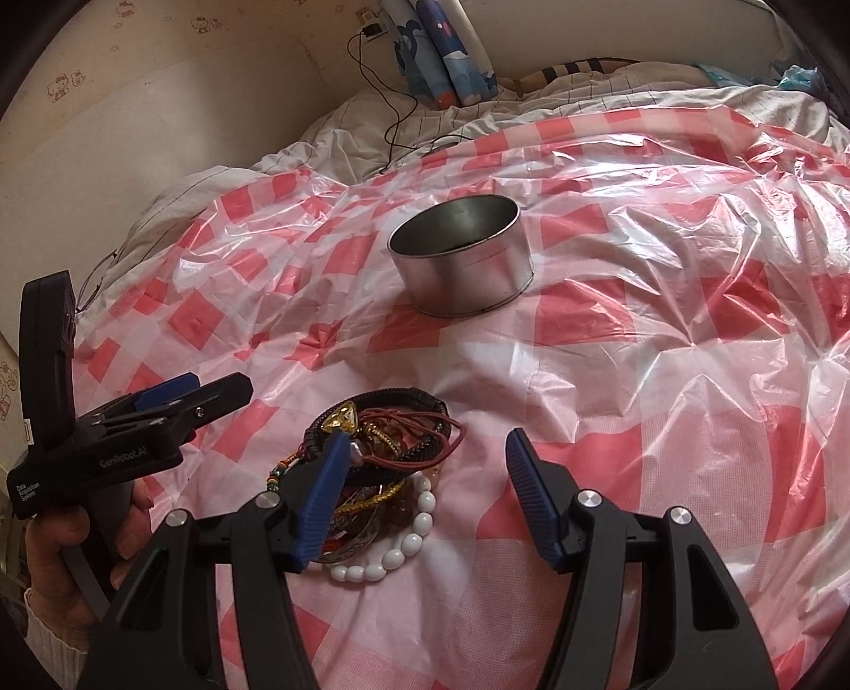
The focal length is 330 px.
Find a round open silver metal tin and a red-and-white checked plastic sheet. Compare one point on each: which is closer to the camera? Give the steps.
Round open silver metal tin: at (460, 255), depth ≈ 18.3 cm
Red-and-white checked plastic sheet: at (638, 329), depth ≈ 14.5 cm
Comparison: 14.5 < 18.3
Answer: red-and-white checked plastic sheet
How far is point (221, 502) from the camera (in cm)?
15.8
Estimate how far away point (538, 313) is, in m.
0.179
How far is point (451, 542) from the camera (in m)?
0.110
